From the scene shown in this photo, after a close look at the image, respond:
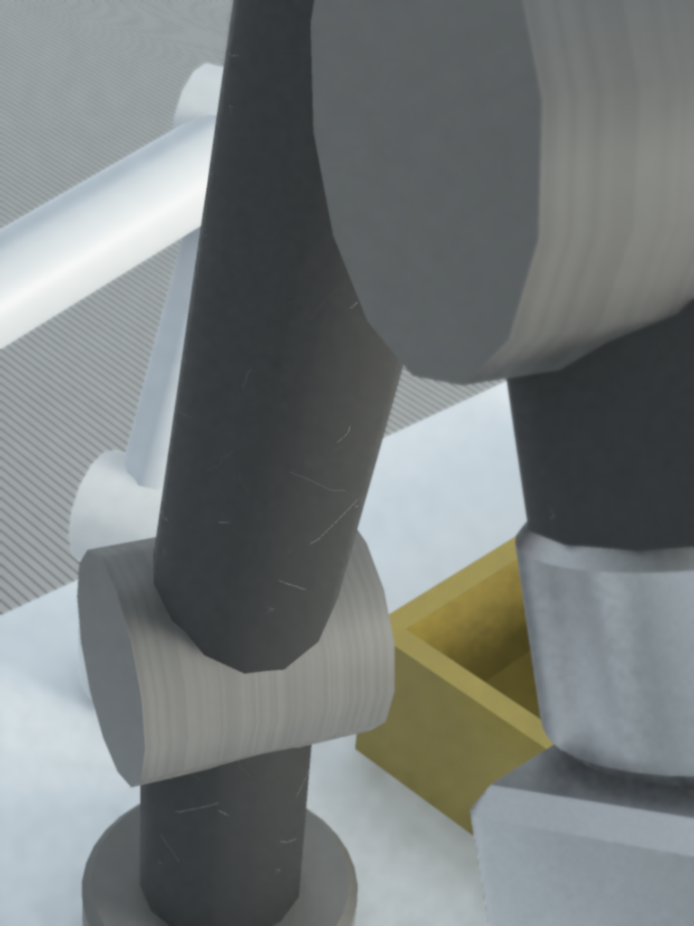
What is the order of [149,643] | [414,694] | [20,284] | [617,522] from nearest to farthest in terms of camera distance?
1. [617,522]
2. [149,643]
3. [20,284]
4. [414,694]

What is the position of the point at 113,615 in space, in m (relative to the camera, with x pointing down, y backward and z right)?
(0.052, -0.598, -0.081)

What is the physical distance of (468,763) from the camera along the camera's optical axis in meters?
0.77

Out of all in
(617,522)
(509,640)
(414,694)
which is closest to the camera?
(617,522)

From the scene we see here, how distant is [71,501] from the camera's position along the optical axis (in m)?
2.15

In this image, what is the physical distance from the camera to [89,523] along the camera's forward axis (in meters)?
0.78

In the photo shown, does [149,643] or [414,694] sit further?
[414,694]

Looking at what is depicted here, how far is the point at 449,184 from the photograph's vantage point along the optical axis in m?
0.27

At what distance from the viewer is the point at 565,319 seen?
10.10 inches

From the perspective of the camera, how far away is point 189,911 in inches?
26.50

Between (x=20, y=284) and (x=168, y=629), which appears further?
(x=20, y=284)

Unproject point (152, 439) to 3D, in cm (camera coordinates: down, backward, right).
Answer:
(-1.1, -77.9, -8.7)

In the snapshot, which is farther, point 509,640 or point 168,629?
point 509,640

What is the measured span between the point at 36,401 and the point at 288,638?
1.79m

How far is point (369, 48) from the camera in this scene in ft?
0.93

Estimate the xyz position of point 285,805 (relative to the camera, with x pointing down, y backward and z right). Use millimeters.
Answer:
(128, -651, -23)

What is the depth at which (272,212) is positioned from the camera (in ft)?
1.46

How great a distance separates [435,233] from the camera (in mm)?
273

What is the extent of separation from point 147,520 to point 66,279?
0.392ft

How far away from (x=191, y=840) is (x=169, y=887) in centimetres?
3.3

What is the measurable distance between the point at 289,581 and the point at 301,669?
0.05 metres

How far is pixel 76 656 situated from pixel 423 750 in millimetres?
189

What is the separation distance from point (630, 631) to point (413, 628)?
20.11 inches
